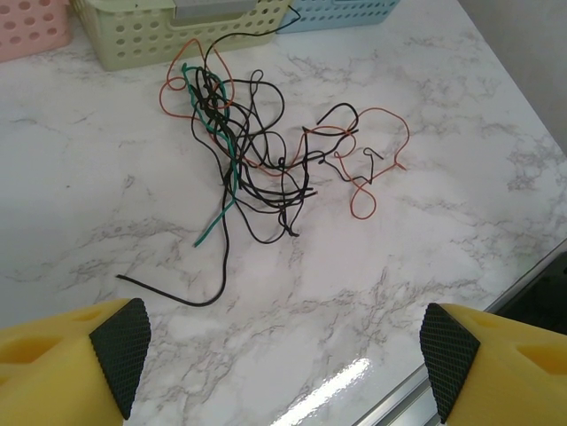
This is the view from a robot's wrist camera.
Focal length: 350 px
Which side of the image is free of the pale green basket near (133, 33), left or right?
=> right
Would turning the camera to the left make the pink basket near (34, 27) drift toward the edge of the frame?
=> no
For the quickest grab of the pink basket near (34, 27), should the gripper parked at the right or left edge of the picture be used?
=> left
